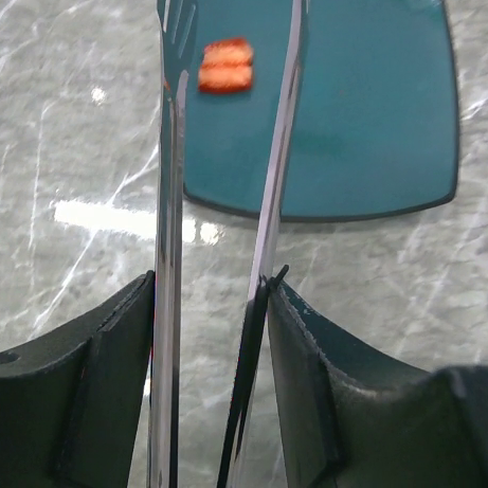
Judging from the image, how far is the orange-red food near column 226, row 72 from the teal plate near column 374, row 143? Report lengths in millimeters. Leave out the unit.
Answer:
104
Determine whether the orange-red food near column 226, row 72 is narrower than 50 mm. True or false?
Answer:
True
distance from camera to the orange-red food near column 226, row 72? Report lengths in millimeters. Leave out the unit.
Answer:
262
